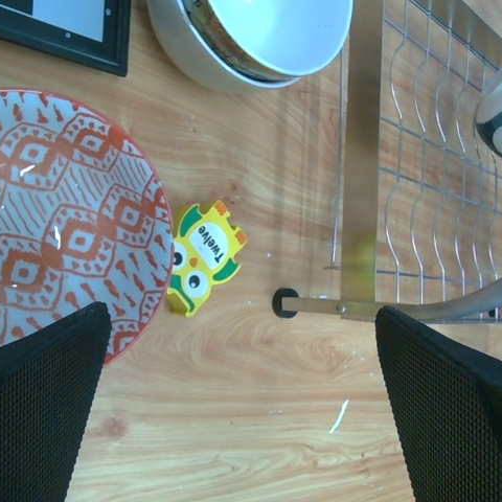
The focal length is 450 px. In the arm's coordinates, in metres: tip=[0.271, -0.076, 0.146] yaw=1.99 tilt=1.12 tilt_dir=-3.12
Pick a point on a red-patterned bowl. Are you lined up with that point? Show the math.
Red-patterned bowl: at (14, 225)
Going straight down, the gripper lands at: (143, 307)
Offset right in the image: about -0.048 m
Offset up in the image: about 0.037 m
Image right, in the arm's axes = (cos(yaw), sin(yaw)) = (cos(1.99), sin(1.99)) = (-0.407, 0.913)
Image up, in the arm's axes = (-sin(yaw), cos(yaw)) = (-0.913, -0.407)
Move = offset right * image right + offset up * image up = -0.048 * (-0.407, 0.913) + 0.037 * (-0.913, -0.407) = (-0.014, -0.059) m
Goal = tip + move = (0.271, -0.076) + (-0.014, -0.059) = (0.257, -0.135) m
Length of the move = sqrt((-0.014)^2 + (-0.059)^2) = 0.061 m
Lined up (within 0.02 m)? 0.061 >= 0.02, so no
